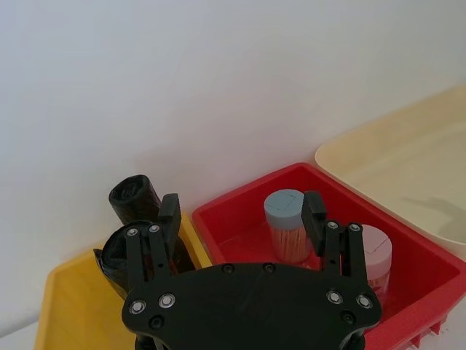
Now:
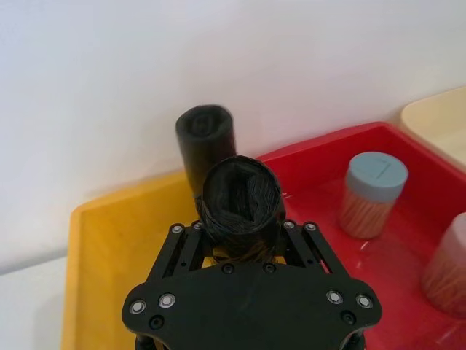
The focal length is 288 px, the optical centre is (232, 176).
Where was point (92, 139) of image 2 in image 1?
[58, 212]
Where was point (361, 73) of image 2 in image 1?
[269, 129]
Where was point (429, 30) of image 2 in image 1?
[317, 90]
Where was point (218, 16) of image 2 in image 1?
[137, 112]
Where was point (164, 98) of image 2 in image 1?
[110, 173]
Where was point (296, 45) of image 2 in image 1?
[205, 120]
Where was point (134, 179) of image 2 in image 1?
[98, 239]
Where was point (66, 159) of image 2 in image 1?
[39, 230]
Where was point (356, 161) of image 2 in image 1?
[269, 199]
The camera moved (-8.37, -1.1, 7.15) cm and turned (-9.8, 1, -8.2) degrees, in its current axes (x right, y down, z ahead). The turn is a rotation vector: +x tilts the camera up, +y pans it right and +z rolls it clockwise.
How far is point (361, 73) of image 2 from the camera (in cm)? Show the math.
In image 1: (269, 129)
Lens distortion: small
Corrected for the turn = (269, 129) rotated by (9.8, -1, 8.2) degrees = (276, 83)
Disparity in x = 276 - 361 = -85 px
Pixels from centre = 276 - 232 = 44 px
Depth = (focal length × move right - pixels from centre × move ahead) / disparity = (288 × (-8.37) - 44 × 7.15) / (-85) = (-2410.56 - 314.6) / (-85) = -2725.16 / (-85) = 32.1 cm
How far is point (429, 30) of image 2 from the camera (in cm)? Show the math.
In image 1: (317, 90)
Lens distortion: small
Corrected for the turn = (317, 90) rotated by (9.8, -1, 8.2) degrees = (333, 48)
Disparity in x = 333 - 429 = -96 px
Pixels from centre = 333 - 232 = 101 px
Depth = (focal length × move right - pixels from centre × move ahead) / disparity = (288 × (-8.37) - 101 × 7.15) / (-96) = (-2410.56 - 722.15) / (-96) = -3132.71 / (-96) = 32.6 cm
